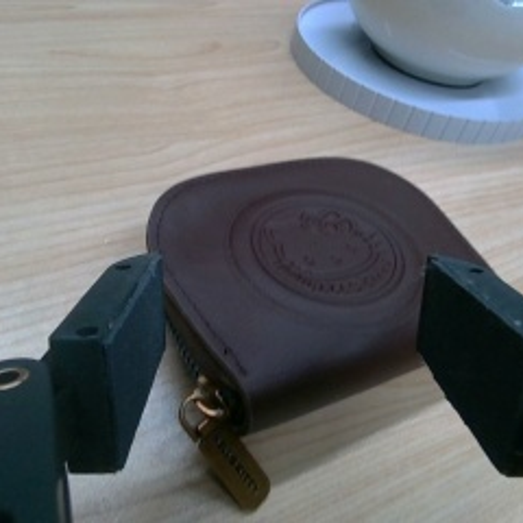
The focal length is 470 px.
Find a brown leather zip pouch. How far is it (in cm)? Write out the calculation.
Pixel: (295, 242)
Opposite edges: (188, 182), (366, 387)
Span in pixels = √((366 - 188)² + (387 - 182)²) = 271 px
Real span ≈ 8.6 cm
Distance = focal length · real span / span in pixels = 470 · 8.6 / 271 = 14.9 cm
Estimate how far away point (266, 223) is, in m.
0.153
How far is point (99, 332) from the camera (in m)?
0.070
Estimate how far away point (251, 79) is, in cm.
27.1
